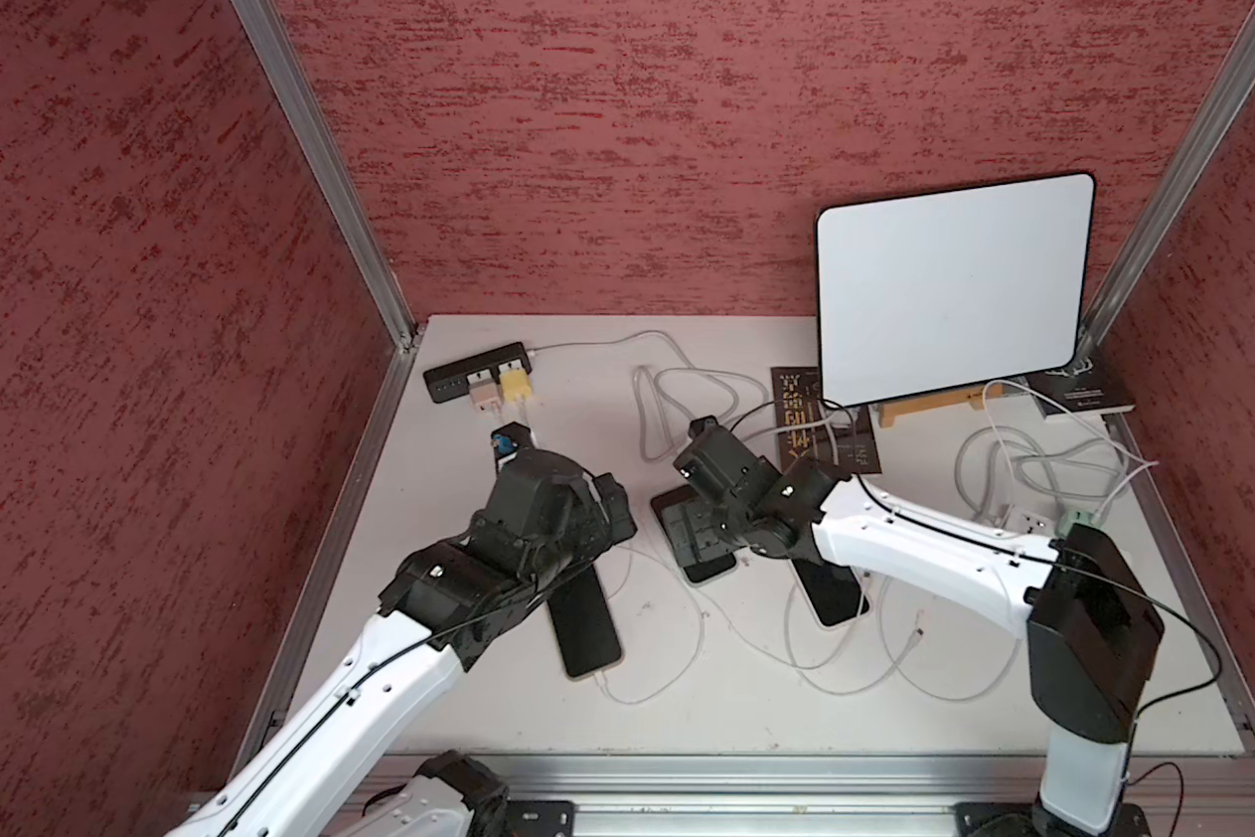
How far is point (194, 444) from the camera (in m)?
0.773
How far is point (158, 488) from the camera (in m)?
0.721
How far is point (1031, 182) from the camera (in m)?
0.963
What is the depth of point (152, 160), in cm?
71.3
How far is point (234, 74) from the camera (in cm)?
83.5
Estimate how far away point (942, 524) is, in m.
0.544
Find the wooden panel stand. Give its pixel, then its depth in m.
(888, 415), 1.082 m
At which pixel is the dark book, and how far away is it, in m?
(802, 418), 1.098 m
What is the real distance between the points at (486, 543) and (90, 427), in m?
0.397
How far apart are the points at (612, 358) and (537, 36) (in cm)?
49.5
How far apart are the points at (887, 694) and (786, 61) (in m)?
0.787
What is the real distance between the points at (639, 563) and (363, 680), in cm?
51.7
